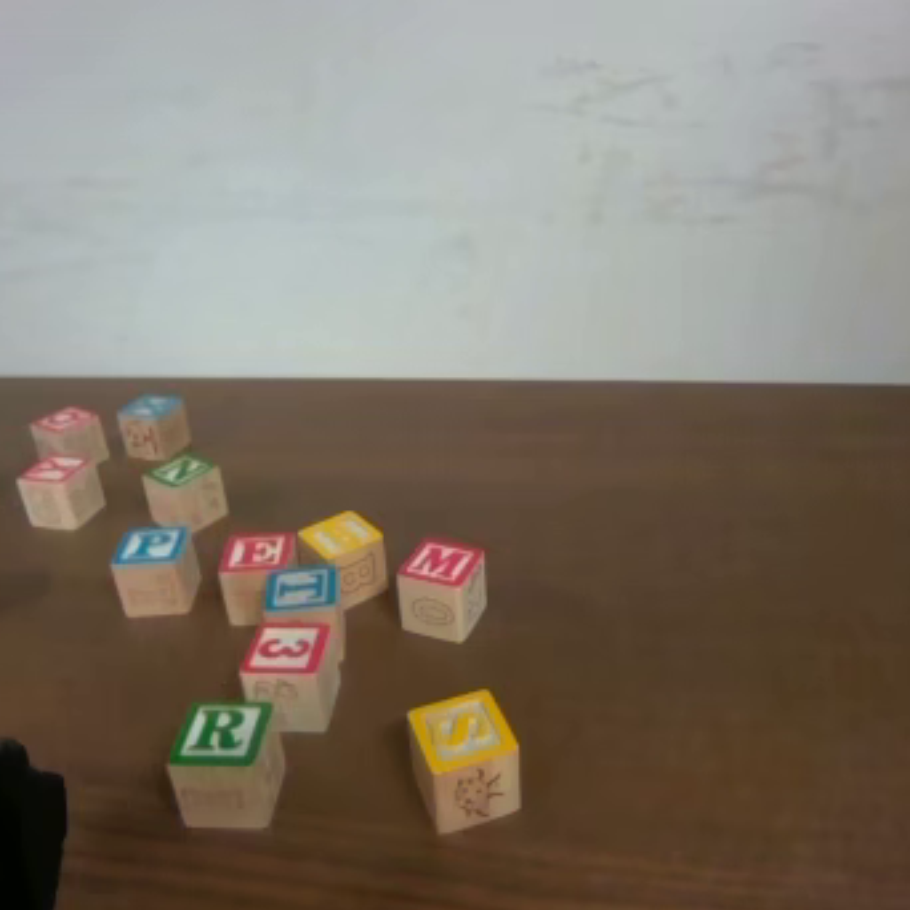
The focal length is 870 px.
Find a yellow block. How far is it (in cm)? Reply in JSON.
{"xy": [458, 727], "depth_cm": 29.4}
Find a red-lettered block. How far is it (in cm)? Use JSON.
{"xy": [443, 576], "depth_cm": 37.3}
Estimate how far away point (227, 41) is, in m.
0.546
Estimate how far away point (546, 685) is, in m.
0.355
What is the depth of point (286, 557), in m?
0.388
